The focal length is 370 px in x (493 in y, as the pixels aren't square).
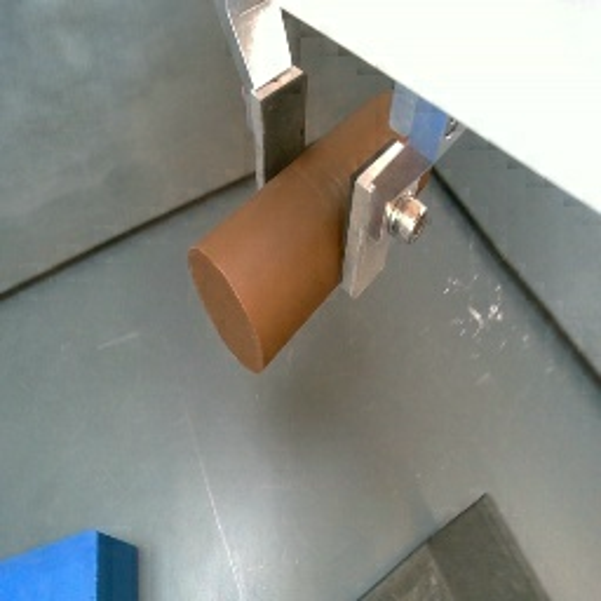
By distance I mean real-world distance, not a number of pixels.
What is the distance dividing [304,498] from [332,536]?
2.2 cm

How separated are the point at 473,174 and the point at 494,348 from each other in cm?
11.2

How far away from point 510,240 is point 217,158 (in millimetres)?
239

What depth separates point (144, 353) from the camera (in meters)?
0.260

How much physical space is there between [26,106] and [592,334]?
40.9 cm

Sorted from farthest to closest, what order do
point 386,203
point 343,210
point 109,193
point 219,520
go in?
point 109,193
point 219,520
point 343,210
point 386,203

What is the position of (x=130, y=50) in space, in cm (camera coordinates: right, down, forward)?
(-12.3, -14.3, 27.5)

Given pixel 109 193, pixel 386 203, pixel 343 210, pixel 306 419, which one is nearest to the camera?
pixel 386 203

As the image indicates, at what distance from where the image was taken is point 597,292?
24.3 centimetres

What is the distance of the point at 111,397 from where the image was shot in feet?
0.810

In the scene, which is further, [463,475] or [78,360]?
[78,360]

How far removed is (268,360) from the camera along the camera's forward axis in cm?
12.9

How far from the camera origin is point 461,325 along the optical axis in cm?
26.7

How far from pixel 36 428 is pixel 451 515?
265 mm

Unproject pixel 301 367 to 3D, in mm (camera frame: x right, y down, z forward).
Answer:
(6, 33, 255)

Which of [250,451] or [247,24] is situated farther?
[250,451]

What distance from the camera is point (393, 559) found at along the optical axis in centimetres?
20.6

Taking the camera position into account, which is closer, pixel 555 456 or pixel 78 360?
pixel 555 456

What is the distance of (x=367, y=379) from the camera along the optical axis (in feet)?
0.822

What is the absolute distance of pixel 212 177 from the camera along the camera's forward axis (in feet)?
1.023

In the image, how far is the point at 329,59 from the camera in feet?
1.071

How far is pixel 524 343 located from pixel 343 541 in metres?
0.166

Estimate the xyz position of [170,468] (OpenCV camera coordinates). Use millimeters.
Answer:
(-77, 77, 228)
